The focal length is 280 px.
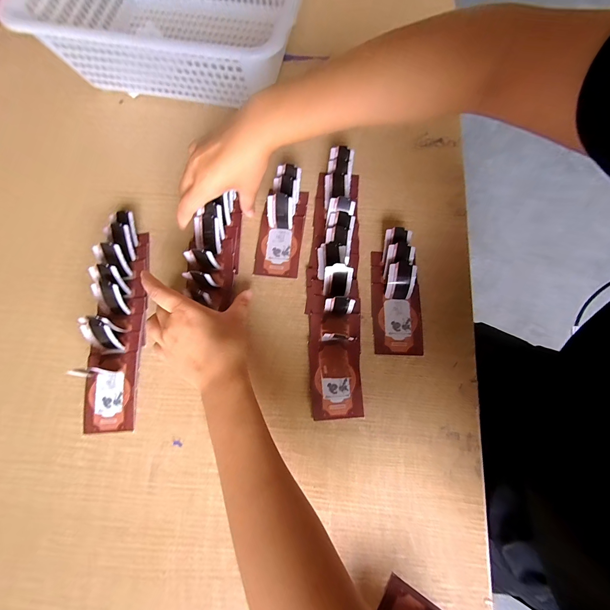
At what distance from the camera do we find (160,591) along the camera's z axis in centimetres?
26.4

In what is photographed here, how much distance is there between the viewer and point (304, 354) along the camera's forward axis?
322 millimetres

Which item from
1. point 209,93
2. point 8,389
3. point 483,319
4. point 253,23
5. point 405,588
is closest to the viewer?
point 405,588

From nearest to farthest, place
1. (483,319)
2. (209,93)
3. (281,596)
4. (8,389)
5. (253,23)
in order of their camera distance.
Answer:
(281,596) → (8,389) → (209,93) → (253,23) → (483,319)

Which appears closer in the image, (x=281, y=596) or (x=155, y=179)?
(x=281, y=596)

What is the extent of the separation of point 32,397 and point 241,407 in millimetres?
264

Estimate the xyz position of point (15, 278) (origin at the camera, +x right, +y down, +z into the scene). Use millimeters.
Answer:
(-361, -33, 352)

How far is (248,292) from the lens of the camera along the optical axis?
12.75 inches

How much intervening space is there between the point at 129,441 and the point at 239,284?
20.5 centimetres

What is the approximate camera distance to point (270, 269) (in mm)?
347

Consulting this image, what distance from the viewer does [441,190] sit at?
14.59 inches

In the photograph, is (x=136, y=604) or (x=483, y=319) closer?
(x=136, y=604)

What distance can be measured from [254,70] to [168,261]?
251 millimetres

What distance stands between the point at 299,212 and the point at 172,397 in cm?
26.9

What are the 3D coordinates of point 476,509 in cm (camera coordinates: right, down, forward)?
(17.0, 20.2, 27.8)

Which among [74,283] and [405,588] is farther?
[74,283]

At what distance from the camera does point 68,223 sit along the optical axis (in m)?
0.372

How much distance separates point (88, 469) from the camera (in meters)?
0.295

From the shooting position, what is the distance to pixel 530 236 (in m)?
1.168

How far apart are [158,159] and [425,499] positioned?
0.530 meters

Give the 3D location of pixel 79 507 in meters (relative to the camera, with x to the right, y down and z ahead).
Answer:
(-0.227, 0.204, 0.285)

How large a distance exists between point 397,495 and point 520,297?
1.148 m

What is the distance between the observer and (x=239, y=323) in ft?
0.948
